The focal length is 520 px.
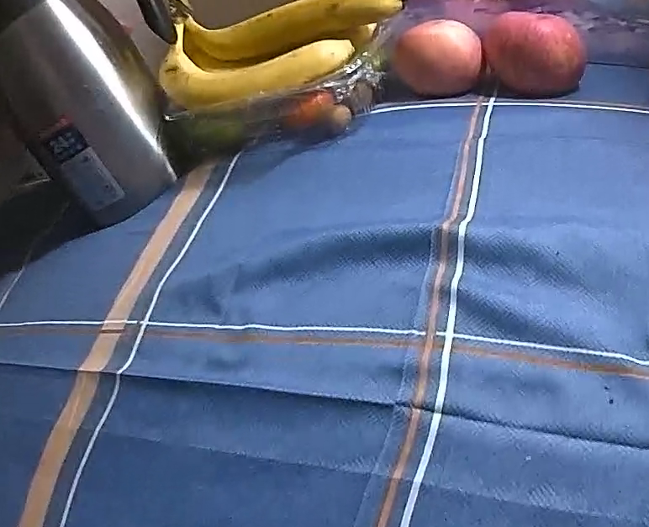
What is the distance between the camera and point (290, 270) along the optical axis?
1.033 ft

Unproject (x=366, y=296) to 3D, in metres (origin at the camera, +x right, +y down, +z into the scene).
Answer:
(0.023, 0.018, 0.283)

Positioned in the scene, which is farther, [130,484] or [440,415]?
[130,484]

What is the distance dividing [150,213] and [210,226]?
0.086 metres

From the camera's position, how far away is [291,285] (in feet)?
1.013

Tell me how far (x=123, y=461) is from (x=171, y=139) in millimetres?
294

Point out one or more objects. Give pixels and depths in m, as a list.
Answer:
- steel kettle [71,92]: 0.372 m
- blue checked tablecloth [475,394]: 0.221 m
- bananas [265,50]: 0.418 m

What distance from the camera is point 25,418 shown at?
0.322 metres

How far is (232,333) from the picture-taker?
0.298 meters

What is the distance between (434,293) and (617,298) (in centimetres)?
9.6

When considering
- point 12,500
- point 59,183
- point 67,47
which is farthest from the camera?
point 59,183

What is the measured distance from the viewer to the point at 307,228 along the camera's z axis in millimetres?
338

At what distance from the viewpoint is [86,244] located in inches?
17.51

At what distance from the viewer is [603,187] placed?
11.09 inches

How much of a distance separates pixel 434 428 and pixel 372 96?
0.294 metres

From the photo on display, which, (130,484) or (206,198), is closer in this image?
(130,484)

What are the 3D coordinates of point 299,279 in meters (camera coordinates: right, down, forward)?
(-0.015, 0.009, 0.309)

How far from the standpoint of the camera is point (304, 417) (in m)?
0.243
